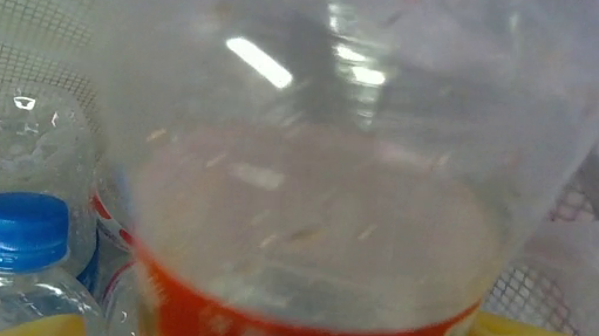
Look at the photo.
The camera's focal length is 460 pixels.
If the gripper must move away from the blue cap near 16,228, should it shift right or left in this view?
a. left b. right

b

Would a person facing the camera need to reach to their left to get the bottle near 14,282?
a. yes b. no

b

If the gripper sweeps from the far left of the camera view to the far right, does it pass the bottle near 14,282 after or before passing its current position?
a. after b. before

b

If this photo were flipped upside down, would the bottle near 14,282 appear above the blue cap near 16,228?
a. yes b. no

a

